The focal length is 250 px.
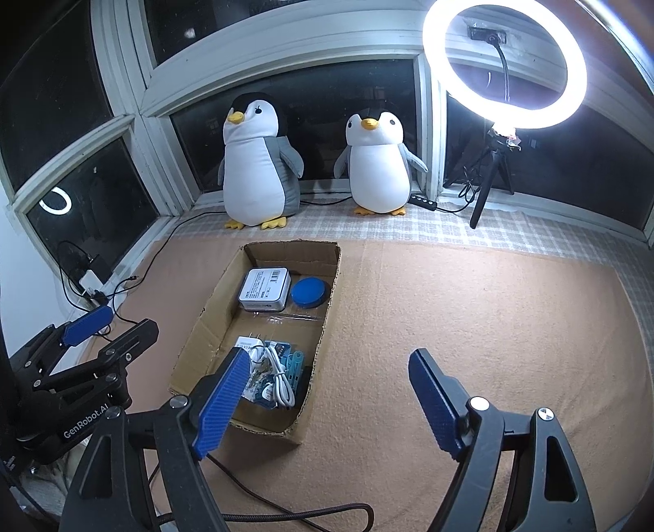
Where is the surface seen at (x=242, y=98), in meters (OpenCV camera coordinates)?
(-0.176, -0.380, 0.392)

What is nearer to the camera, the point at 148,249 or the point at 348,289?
the point at 348,289

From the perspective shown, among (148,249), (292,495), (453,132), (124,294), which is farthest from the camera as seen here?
(148,249)

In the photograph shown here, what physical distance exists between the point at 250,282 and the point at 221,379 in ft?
0.99

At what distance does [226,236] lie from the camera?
1.769 feet

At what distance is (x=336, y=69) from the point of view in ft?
1.23

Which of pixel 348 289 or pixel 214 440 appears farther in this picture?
pixel 348 289

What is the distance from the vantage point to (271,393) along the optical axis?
0.26 meters

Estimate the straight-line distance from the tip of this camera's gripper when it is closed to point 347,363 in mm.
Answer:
184

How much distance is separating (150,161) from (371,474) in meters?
0.85

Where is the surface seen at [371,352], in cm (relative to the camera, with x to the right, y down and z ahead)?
(5.4, 8.5, 30.6)

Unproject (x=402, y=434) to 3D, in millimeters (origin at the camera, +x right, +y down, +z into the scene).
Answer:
(81, 163, 232)

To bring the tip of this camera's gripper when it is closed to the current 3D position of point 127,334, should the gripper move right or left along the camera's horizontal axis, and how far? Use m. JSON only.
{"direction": "left", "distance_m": 0.132}

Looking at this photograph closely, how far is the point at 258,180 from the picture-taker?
18.30 inches

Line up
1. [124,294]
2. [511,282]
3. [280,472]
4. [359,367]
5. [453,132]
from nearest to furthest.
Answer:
[280,472], [359,367], [511,282], [453,132], [124,294]

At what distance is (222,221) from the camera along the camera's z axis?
59.3cm

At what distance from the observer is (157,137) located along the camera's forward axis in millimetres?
499

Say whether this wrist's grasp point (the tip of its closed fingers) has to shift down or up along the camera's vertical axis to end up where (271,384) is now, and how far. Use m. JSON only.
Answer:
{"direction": "down", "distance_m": 0.076}

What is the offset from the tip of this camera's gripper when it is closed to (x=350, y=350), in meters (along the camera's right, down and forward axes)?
(0.026, 0.048, 0.183)

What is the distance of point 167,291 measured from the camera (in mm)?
449

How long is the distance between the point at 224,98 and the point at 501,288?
0.71 metres

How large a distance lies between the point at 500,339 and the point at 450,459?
170mm

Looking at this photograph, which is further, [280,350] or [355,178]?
[355,178]

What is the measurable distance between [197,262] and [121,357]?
1.387ft

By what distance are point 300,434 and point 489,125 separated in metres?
0.57

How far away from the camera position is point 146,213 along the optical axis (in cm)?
60.6

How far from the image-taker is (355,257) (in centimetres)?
42.2
